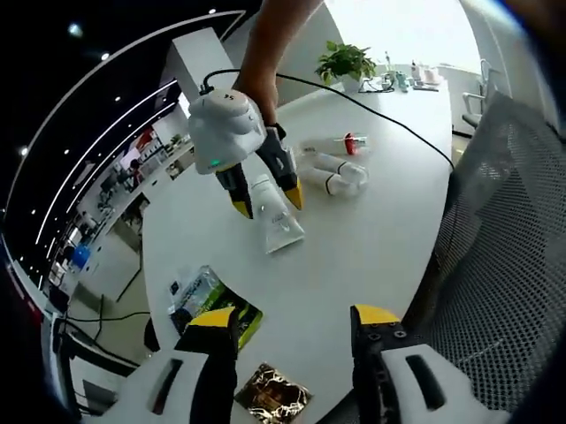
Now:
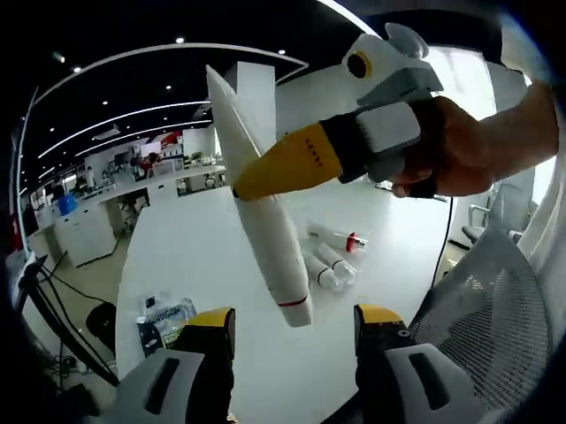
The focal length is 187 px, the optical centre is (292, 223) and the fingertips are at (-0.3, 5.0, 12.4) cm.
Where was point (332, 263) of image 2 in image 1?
[336, 168]
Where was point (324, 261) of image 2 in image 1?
[327, 169]
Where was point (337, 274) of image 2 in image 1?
[345, 177]
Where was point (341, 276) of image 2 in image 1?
[350, 178]
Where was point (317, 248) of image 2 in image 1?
[317, 160]
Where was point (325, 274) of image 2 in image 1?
[332, 180]
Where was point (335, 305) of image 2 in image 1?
[353, 211]
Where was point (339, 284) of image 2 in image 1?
[350, 188]
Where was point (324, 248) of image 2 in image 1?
[323, 157]
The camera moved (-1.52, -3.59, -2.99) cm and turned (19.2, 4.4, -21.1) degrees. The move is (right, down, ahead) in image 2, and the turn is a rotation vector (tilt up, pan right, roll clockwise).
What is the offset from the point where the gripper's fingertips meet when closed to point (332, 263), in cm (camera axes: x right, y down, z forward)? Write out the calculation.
In image 1: (336, 168)
Lens distortion: too large to triangulate
Depth by eye ≈ 33.5 cm
Right of the camera ≈ 7.4 cm
Down from the camera ≈ 7.5 cm
Offset = (right, down, depth) − fingertips = (7.4, 7.5, 33.5) − (-0.3, 5.0, 12.4) = (7.7, 2.5, 21.1) cm
Would the fingertips close on that exact spot? no
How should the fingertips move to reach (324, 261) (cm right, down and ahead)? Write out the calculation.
In image 1: (327, 169)
Lens distortion: too large to triangulate
Depth by eye ≈ 34.9 cm
Right of the camera ≈ 6.1 cm
Down from the camera ≈ 7.4 cm
Offset = (right, down, depth) − fingertips = (6.1, 7.4, 34.9) − (-0.3, 5.0, 12.4) = (6.4, 2.4, 22.5) cm
Would the fingertips close on that exact spot? no
